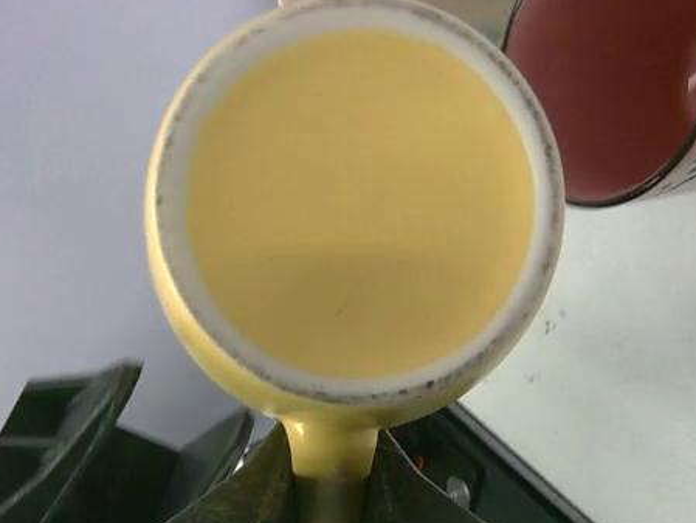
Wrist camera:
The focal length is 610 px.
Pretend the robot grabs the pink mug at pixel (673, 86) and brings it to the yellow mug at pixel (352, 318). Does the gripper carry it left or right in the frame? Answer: left
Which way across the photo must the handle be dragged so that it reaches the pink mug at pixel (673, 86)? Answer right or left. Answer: right
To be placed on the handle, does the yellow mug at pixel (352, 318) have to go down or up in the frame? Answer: down
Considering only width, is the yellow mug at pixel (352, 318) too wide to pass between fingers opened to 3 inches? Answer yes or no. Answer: No
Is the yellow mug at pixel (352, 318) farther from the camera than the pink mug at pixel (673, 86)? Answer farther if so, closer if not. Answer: closer
